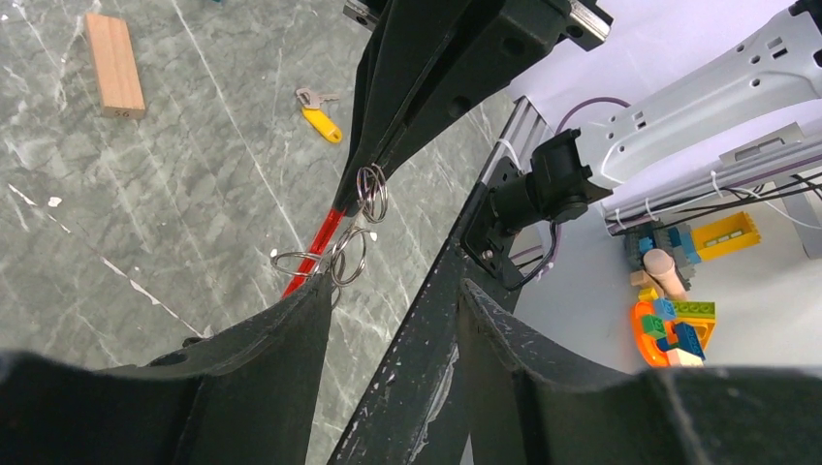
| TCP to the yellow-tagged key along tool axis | 10.6 inches |
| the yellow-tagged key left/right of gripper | Left |
